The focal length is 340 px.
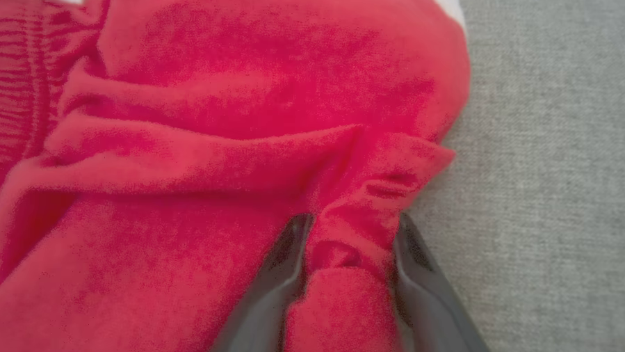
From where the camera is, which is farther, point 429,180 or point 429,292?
point 429,180

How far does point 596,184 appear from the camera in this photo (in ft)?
0.29

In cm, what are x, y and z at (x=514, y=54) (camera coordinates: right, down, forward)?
(7.3, -4.4, 11.9)

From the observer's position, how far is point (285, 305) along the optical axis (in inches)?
3.06

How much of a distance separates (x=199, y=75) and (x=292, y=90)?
2.7 centimetres

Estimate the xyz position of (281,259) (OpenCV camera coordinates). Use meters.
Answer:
(-0.008, 0.022, 0.090)

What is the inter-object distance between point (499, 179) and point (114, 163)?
11.3 cm

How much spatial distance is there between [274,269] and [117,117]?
0.07m

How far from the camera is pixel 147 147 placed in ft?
0.34

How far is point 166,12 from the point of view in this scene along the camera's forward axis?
0.341 ft

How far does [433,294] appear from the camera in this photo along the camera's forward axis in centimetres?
7.1

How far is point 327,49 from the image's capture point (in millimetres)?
98

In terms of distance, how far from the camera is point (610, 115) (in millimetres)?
97

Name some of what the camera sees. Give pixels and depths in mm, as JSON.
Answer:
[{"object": "red garment", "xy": [194, 147], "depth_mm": 101}]

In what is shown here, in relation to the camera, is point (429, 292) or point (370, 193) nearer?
point (429, 292)

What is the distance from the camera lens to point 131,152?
107mm

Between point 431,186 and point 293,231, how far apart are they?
0.04 meters

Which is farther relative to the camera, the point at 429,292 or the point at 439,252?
the point at 439,252
